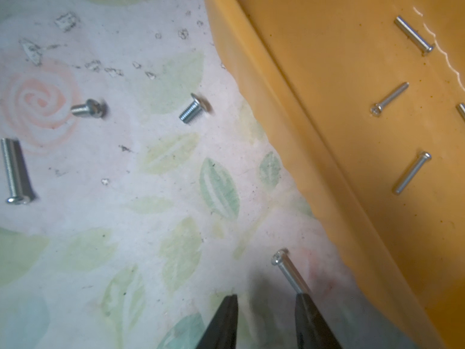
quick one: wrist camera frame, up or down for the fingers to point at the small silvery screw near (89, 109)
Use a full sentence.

In this camera frame, the fingers aim at the small silvery screw near (89, 109) once they move up.

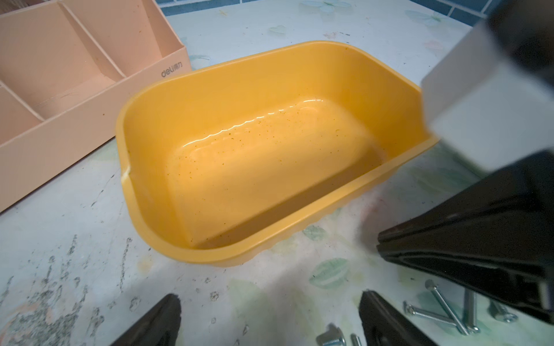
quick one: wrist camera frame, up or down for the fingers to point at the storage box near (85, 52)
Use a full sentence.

In this camera frame, the fingers aim at the storage box near (85, 52) once they move up.

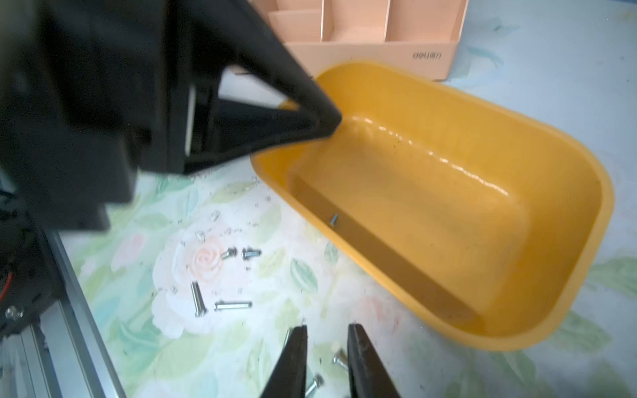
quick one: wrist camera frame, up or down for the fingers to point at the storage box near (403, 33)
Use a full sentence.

In this camera frame, the fingers aim at the storage box near (403, 33) once they move up.

